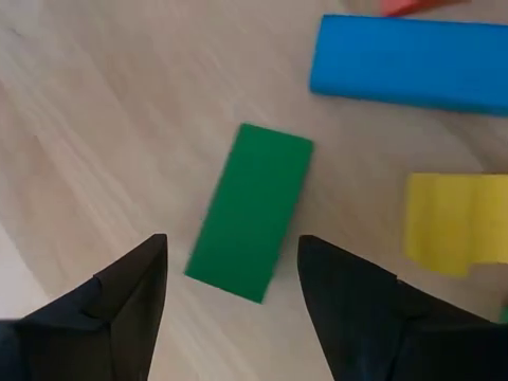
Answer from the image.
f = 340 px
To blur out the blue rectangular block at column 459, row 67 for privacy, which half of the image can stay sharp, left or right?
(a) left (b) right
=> (a)
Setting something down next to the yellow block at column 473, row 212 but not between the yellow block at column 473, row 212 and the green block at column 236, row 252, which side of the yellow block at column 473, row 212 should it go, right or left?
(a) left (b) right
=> (b)
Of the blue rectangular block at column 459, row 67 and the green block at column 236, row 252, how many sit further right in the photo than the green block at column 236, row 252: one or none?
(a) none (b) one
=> (b)
